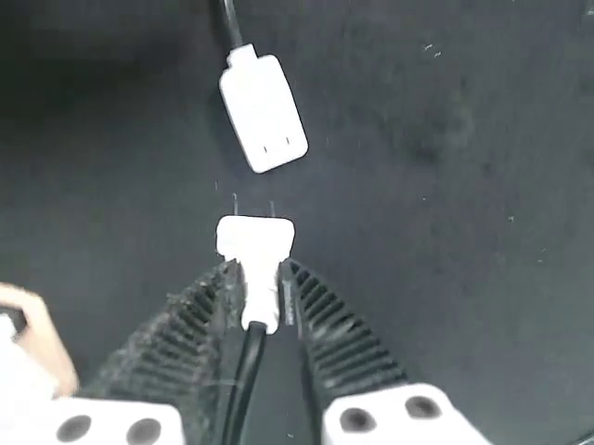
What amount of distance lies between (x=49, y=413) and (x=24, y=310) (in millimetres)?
176

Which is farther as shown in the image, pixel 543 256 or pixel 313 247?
pixel 543 256

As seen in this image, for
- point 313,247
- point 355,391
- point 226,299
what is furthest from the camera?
point 313,247

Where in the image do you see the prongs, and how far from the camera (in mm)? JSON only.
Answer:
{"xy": [272, 209], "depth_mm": 236}

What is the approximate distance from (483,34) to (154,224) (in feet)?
0.687

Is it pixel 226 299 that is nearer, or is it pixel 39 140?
pixel 226 299

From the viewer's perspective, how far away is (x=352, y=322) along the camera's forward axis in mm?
100

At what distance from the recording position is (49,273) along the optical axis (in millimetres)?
215

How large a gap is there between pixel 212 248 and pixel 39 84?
11.3 centimetres

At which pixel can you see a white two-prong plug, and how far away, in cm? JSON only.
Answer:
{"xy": [255, 236], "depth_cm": 13.1}

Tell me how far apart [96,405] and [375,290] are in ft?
0.708

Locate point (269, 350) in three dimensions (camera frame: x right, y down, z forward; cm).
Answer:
(-1.4, 8.3, 26.2)

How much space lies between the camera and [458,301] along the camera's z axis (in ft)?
0.953

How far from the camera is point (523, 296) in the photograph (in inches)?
12.02

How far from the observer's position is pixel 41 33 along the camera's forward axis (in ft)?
0.608

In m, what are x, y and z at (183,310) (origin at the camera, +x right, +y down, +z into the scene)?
(-0.027, 0.023, 0.103)

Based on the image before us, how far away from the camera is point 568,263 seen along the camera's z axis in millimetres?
308

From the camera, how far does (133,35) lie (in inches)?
7.66

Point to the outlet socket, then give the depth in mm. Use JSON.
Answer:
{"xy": [264, 111], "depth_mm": 204}

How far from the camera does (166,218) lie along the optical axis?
0.728ft
